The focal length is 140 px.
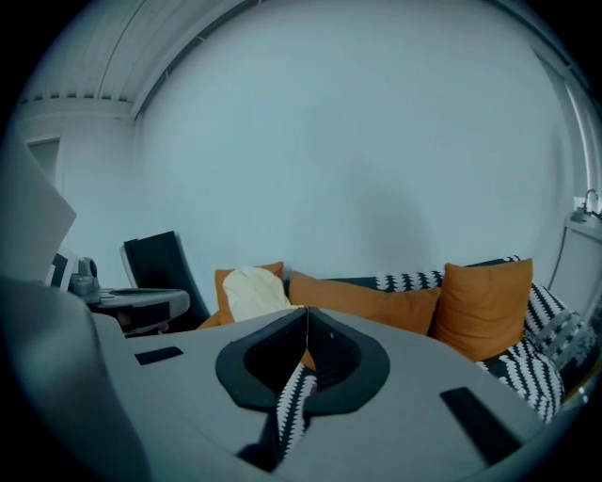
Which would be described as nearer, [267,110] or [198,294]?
[267,110]

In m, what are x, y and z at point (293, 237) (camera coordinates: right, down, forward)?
(-0.060, -0.005, 0.611)

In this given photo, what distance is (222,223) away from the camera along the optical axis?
716mm

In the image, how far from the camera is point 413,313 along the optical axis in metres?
0.312

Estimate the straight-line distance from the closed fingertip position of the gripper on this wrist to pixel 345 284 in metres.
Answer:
0.406

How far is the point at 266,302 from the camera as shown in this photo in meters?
0.495

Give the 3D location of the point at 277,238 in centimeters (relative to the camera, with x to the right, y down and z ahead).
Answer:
(-14.0, -0.1, 63.6)

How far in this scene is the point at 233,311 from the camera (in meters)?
0.515

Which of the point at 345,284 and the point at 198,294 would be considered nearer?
the point at 345,284

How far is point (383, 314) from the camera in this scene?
34.1cm

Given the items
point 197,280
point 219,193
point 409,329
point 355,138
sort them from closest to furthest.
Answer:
point 409,329
point 355,138
point 219,193
point 197,280

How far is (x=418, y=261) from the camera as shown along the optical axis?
0.485 m

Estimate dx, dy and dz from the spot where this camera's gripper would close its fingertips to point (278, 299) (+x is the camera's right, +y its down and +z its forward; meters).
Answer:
(-0.100, 0.172, 0.388)

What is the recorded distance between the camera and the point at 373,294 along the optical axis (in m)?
0.406

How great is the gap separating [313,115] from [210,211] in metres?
0.724

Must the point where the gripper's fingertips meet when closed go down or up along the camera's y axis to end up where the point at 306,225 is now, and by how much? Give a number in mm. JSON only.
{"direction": "up", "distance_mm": 108}

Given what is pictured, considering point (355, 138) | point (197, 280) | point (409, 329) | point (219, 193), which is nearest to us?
point (409, 329)

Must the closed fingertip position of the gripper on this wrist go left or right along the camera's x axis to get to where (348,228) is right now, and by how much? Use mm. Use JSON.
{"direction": "right", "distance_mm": 163}

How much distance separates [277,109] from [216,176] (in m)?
0.454

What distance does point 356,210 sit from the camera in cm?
51.1

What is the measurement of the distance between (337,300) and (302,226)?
1.044ft

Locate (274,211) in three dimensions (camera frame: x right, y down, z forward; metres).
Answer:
(-0.148, -0.120, 0.607)

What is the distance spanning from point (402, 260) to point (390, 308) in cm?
24.1

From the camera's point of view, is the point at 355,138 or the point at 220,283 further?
the point at 220,283

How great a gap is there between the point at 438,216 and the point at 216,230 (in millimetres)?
1071

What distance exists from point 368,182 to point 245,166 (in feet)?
1.756

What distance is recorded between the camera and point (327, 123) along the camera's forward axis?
0.451 m
